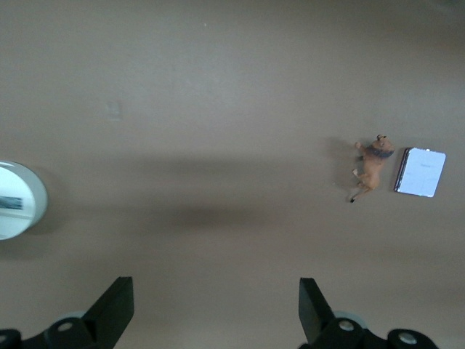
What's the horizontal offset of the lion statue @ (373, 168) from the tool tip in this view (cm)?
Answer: 23.9 cm to the right.
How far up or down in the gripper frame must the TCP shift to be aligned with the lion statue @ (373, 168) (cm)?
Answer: 5.1 cm up.
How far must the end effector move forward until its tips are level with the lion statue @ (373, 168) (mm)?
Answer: 308 mm.
